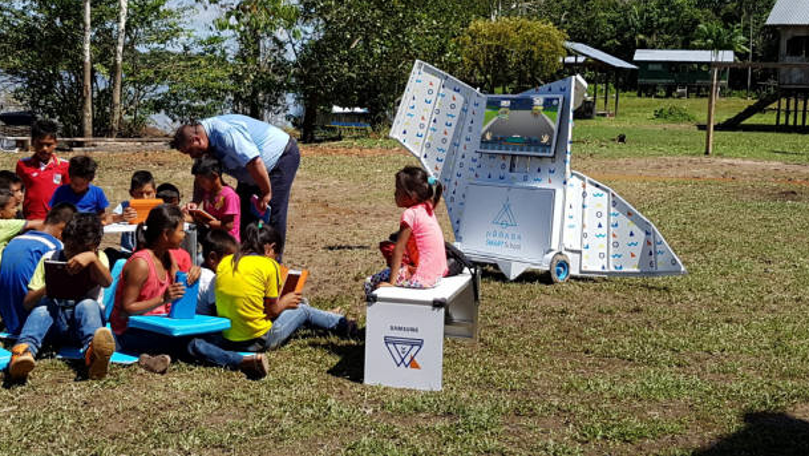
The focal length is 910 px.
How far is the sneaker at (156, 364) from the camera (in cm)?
548.0
